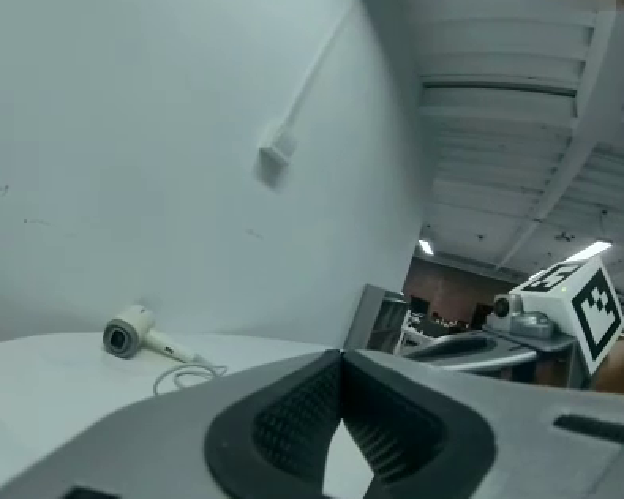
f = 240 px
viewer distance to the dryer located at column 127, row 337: 0.377 meters.
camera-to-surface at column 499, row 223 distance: 3.098 meters.
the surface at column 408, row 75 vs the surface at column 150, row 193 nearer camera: The surface at column 150, row 193.
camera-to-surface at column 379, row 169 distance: 1.257 meters.
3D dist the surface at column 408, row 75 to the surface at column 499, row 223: 3.104 meters.
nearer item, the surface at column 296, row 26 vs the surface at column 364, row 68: The surface at column 296, row 26.
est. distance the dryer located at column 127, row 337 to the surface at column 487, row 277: 5.360 meters.
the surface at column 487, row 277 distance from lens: 4.062 meters.
